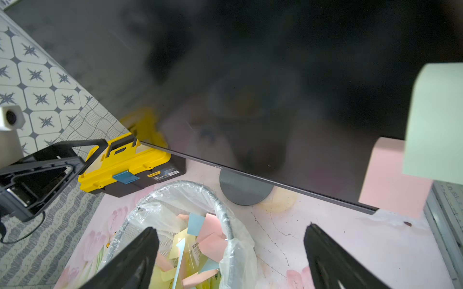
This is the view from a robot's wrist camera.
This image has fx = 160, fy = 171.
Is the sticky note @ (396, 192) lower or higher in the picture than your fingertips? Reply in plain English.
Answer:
The sticky note @ (396, 192) is higher in the picture.
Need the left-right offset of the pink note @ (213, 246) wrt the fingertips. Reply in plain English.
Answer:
From here, 0.036 meters to the left.
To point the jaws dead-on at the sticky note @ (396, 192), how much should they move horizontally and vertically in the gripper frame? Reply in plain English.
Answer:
Shift 0.173 meters to the right and 0.032 meters down.
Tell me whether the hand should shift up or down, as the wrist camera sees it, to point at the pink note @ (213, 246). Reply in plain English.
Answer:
Camera frame says down.
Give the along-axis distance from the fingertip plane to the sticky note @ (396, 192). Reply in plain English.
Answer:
0.068 meters from the fingertips.
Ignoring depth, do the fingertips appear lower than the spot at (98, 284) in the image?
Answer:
No.
